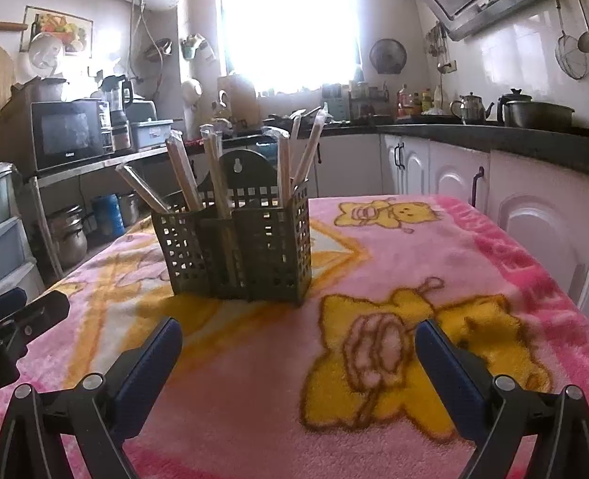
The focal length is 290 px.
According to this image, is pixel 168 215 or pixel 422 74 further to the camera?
pixel 422 74

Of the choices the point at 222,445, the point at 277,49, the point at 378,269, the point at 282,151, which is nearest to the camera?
the point at 222,445

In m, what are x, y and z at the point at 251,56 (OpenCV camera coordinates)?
(-0.367, -1.548, 2.075)

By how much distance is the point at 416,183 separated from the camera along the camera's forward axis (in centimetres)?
105.9

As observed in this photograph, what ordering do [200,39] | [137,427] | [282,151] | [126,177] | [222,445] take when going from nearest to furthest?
[137,427]
[222,445]
[282,151]
[126,177]
[200,39]

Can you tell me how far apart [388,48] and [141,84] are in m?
1.907

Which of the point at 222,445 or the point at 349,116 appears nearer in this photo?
the point at 222,445

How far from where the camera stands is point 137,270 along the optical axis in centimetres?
43.4

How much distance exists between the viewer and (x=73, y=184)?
119.3 cm

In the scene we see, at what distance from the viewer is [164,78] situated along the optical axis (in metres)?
1.786

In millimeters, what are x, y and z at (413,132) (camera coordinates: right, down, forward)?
(436, -394, 947)

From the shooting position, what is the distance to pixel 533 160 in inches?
13.26

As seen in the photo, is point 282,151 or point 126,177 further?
point 126,177

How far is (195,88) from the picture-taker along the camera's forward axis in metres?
1.917

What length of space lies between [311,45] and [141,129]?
1533mm

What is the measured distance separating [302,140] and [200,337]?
157.9 centimetres

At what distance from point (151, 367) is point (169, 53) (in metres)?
2.331

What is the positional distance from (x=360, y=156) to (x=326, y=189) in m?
0.296

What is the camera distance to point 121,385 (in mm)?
67

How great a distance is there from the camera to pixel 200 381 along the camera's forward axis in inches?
8.20

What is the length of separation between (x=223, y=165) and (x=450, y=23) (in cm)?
169.2

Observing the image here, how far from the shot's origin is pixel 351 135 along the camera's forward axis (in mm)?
1633

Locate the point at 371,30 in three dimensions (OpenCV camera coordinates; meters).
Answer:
(0.608, -1.665, 1.793)
